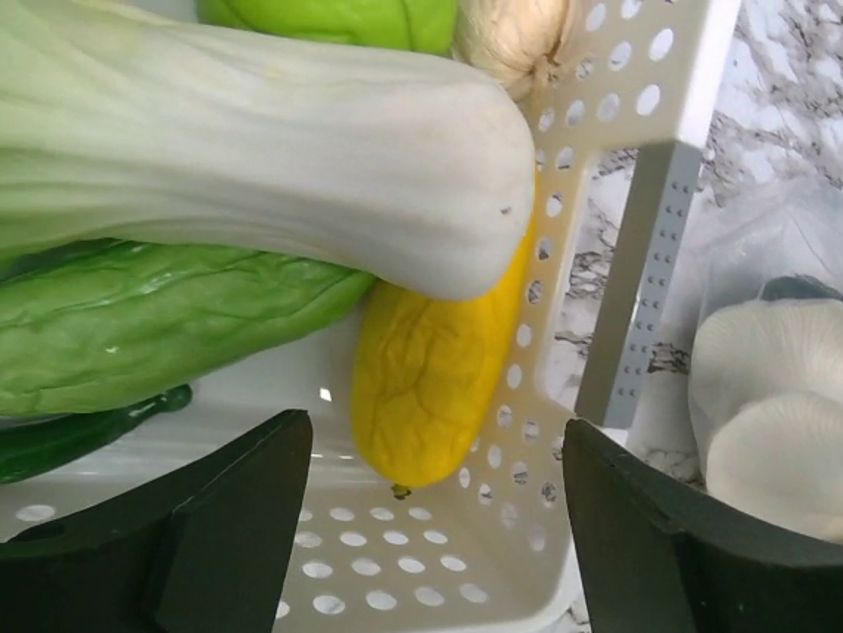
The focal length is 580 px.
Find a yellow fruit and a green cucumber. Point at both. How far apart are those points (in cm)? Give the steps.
Yellow fruit: at (431, 357), depth ≈ 18.1 cm
Green cucumber: at (28, 450), depth ≈ 16.2 cm
Gap across the image ≈ 11.6 cm
Depth gap = 18.1 − 16.2 = 1.9 cm
Straight-line distance = √(gap across the image² + depth gap²) = √(11.6² + 1.9²) = 11.8 cm
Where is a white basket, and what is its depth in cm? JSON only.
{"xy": [467, 559], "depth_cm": 18.8}
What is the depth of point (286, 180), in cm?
12.2
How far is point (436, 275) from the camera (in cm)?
14.0
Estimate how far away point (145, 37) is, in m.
0.11
